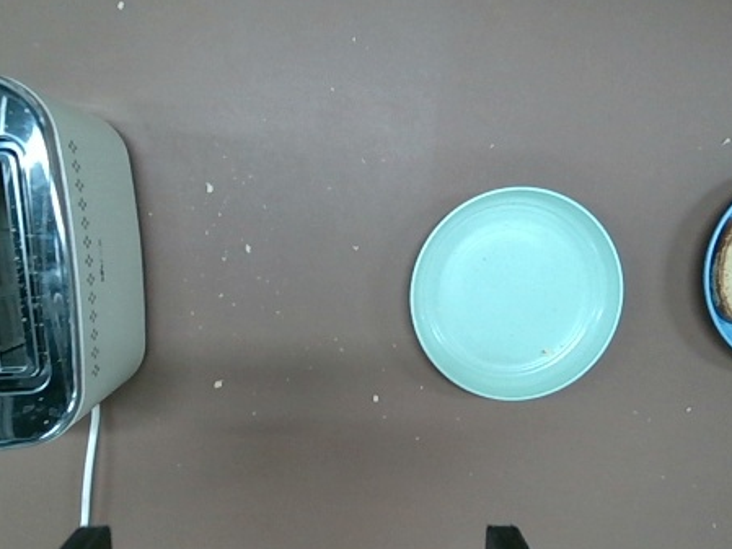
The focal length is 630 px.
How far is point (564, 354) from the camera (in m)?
0.60
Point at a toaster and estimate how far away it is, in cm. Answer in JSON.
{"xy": [22, 178], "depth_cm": 40.1}
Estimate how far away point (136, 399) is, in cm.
60.8
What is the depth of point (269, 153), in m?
0.58
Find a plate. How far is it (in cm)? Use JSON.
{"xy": [515, 297], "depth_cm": 59.8}
